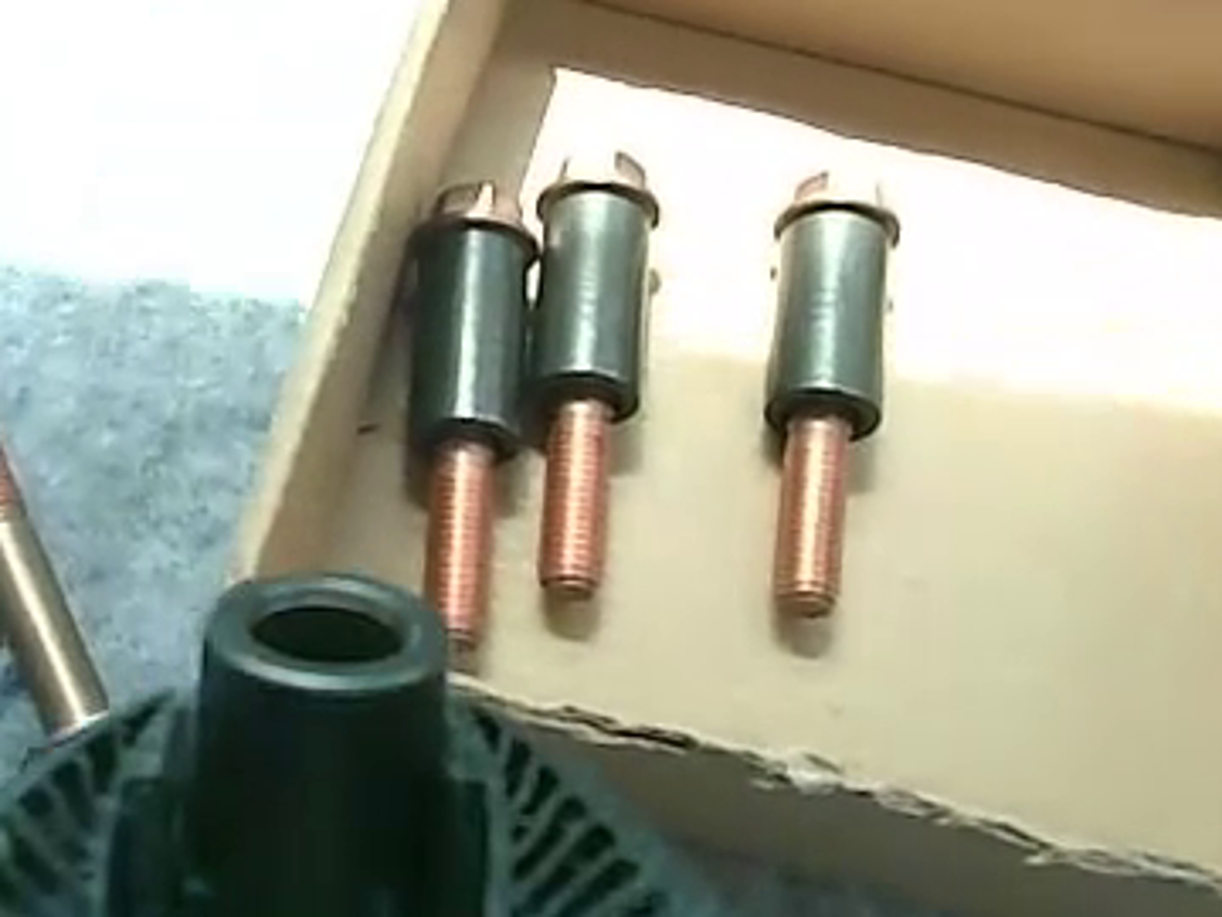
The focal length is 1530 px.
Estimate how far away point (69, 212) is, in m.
0.26
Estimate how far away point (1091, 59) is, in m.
0.27
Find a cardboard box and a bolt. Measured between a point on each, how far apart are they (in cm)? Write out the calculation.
Cardboard box: pixel (1111, 711), depth ≈ 23.3 cm
Bolt: pixel (833, 229), depth ≈ 24.9 cm
Gap in the image plane ≈ 8.4 cm
Depth gap = 24.9 − 23.3 = 1.6 cm
Distance = √(gap in the image plane² + depth gap²) = √(8.4² + 1.6²) = 8.6 cm
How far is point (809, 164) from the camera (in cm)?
27.7
